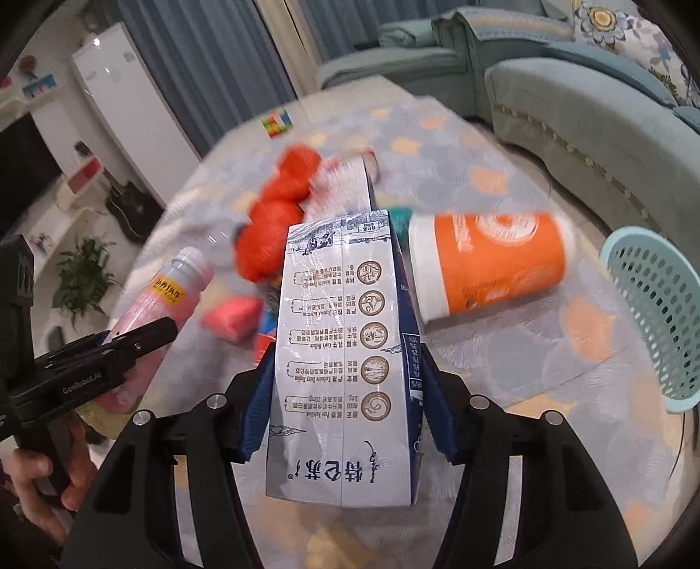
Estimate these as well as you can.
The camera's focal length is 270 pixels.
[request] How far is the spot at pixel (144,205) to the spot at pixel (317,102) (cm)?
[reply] Between the spot at pixel (144,205) and the spot at pixel (317,102), the distance is 168.8cm.
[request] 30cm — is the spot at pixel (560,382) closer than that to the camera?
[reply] Yes.
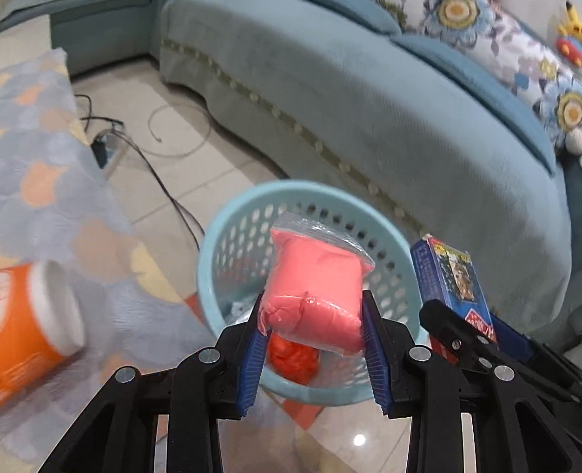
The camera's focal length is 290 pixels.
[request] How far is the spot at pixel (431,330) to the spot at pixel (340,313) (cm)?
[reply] Between the spot at pixel (431,330) and the spot at pixel (340,313), the distance is 7.8cm.
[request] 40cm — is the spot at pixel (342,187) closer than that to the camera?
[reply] No.
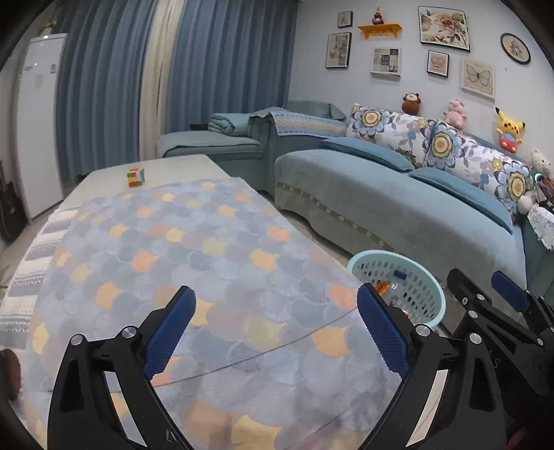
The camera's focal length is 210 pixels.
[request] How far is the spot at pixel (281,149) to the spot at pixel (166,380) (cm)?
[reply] Between the spot at pixel (281,149) and the spot at pixel (166,380), the distance is 136.5cm.
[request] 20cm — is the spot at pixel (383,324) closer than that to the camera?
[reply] Yes.
